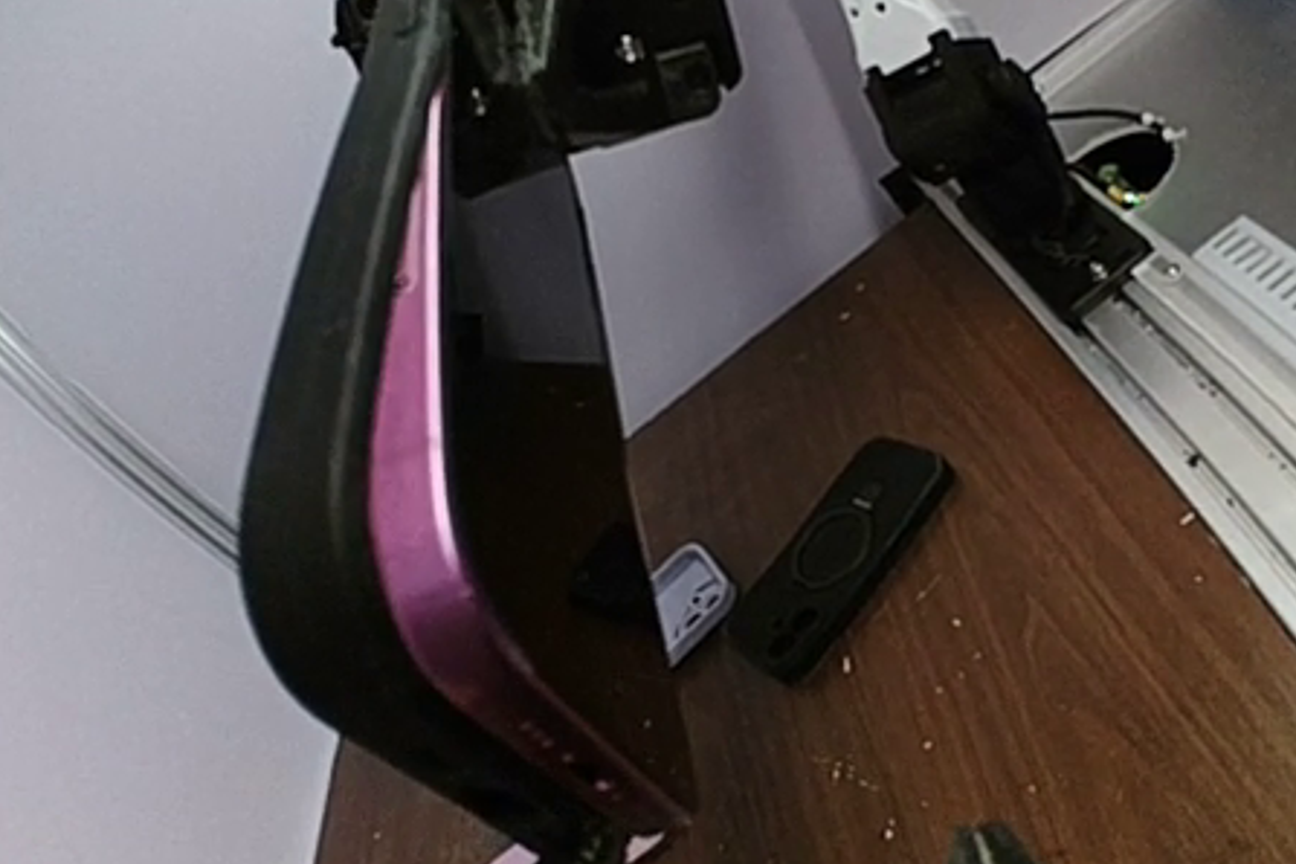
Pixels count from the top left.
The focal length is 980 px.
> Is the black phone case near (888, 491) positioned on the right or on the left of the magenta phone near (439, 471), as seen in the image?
Right.
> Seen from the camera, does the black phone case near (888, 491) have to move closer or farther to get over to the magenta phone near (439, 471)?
Closer.
